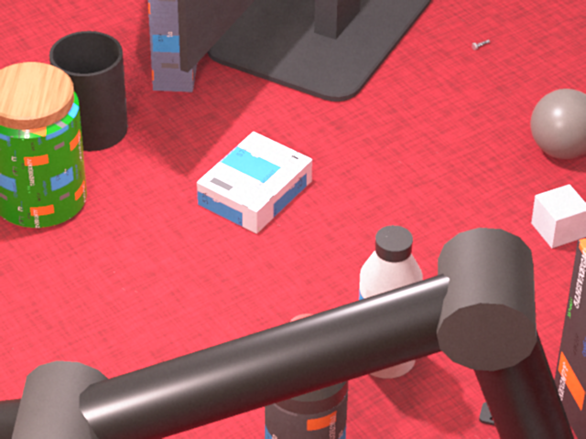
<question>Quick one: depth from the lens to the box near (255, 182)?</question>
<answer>~163cm</answer>
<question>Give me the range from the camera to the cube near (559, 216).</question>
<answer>~159cm</answer>
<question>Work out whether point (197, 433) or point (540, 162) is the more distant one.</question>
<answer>point (540, 162)</answer>
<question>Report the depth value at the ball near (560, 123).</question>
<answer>~165cm</answer>
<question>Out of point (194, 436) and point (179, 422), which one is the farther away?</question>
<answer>point (194, 436)</answer>
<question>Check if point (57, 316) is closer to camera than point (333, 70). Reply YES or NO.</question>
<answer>YES</answer>
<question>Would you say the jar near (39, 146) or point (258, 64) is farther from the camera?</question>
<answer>point (258, 64)</answer>
